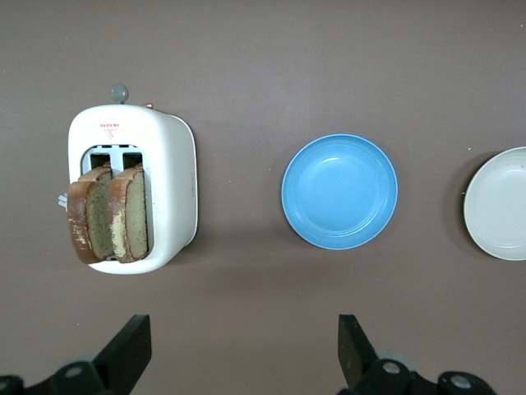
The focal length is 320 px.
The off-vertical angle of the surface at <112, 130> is 86 deg.
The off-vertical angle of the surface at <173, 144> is 3 deg.
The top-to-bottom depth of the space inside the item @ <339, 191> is 0.017 meters.
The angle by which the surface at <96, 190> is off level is 86 deg.
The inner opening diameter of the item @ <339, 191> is 0.188 meters.
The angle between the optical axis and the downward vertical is 7 deg.
